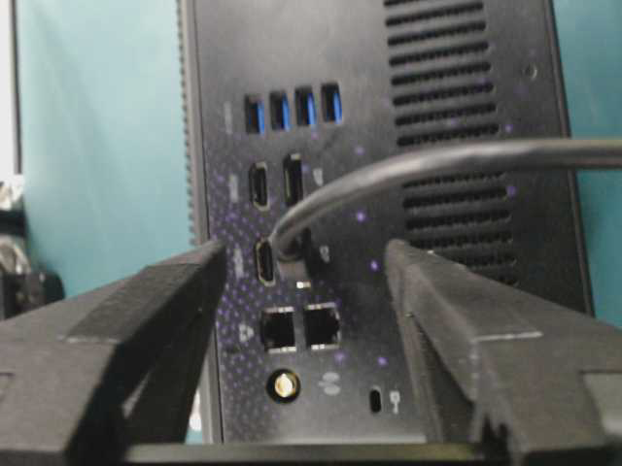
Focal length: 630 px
How far back from the lens is the surface at column 43, row 25? I need it in cm. Digits only.
=> 44.5
Which has the larger depth value, the surface at column 88, row 193 or the surface at column 317, row 241?
=> surface at column 88, row 193
I'm wondering how far the surface at column 43, row 25 is from the surface at column 317, row 241. I need it in cm. Digits only.
=> 35.2
